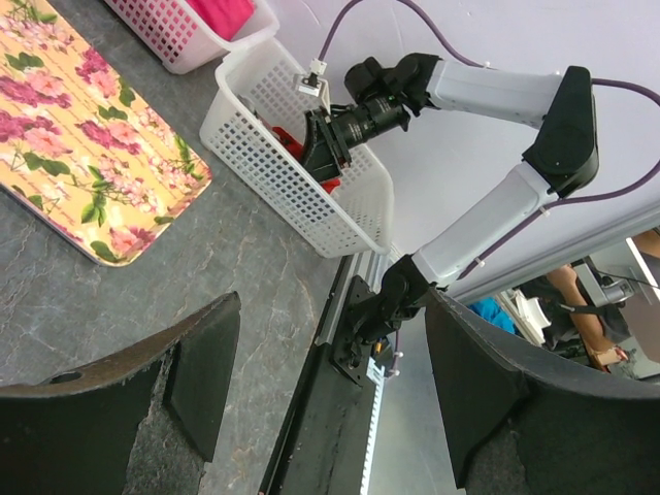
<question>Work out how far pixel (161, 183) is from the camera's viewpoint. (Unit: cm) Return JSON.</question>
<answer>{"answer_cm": 46.5}</answer>
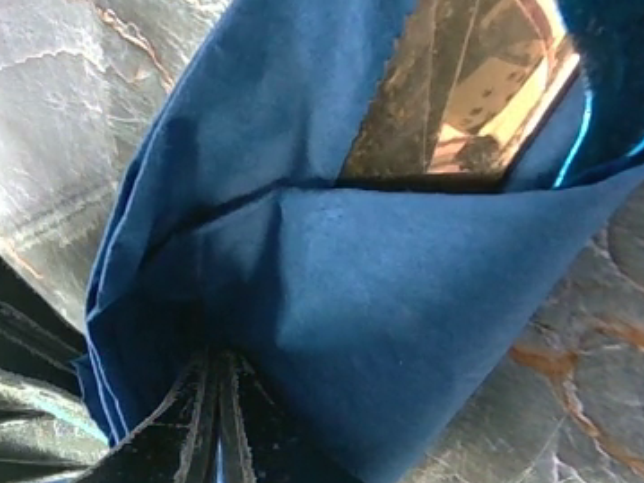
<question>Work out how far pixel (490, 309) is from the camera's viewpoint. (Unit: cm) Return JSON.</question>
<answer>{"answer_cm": 8.8}</answer>
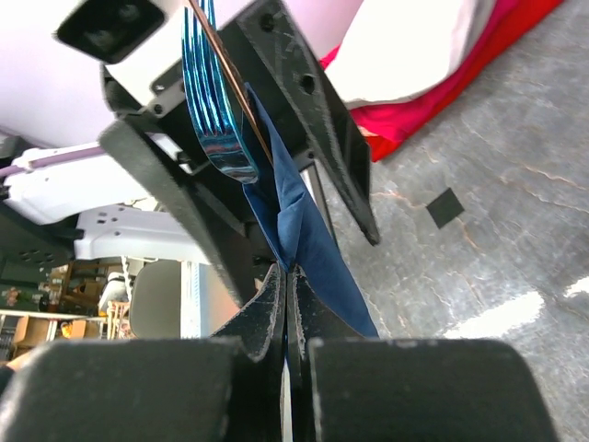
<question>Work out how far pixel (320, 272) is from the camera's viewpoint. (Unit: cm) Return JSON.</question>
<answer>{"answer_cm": 15.0}</answer>
